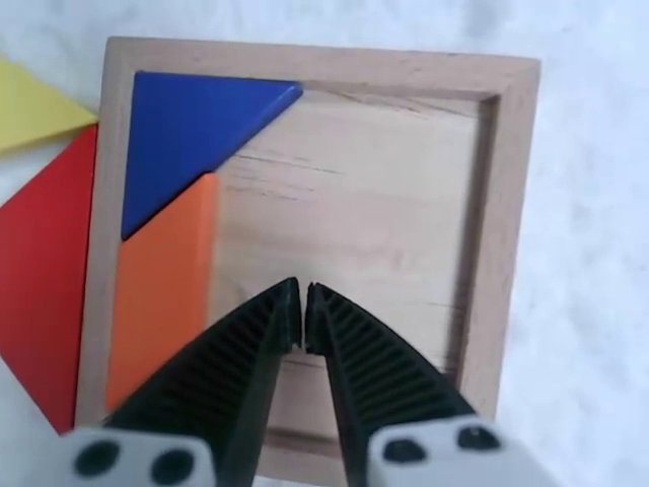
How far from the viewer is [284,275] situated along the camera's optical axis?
0.14 m

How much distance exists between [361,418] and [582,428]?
3.13 inches

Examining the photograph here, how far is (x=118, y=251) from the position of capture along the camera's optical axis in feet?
0.46

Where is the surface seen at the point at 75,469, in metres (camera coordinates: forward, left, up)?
(0.072, 0.040, -0.035)

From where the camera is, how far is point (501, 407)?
0.13 m

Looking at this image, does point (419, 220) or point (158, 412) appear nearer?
point (158, 412)

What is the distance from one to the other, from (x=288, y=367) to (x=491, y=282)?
0.06 m

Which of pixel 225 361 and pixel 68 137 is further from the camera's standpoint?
pixel 68 137

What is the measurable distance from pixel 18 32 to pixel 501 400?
0.19 m

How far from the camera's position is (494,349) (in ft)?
0.42

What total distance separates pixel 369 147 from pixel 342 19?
0.04 m

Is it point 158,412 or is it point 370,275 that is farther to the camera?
point 370,275

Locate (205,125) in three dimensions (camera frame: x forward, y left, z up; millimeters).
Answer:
(137, 38, 35)

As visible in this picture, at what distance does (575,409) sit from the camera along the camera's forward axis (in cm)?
12.9

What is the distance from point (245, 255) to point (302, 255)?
0.02m

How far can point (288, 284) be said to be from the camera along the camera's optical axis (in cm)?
12.7

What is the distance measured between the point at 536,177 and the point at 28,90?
156 millimetres

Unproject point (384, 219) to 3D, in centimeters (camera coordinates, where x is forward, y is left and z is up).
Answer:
(13.6, -1.6, 0.7)

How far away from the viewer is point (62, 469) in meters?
0.07

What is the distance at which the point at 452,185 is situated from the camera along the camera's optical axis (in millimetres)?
133

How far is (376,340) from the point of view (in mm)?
108
